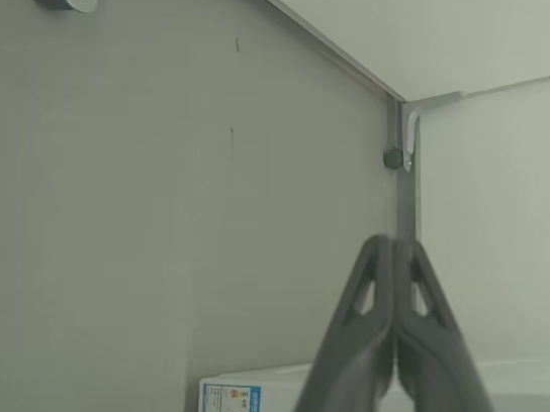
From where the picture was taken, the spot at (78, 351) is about 59.8 centimeters away.
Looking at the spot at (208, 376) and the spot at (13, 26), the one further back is the spot at (208, 376).
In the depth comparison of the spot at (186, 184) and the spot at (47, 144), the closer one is the spot at (47, 144).
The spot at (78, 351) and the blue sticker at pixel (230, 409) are 20.6 centimeters apart.
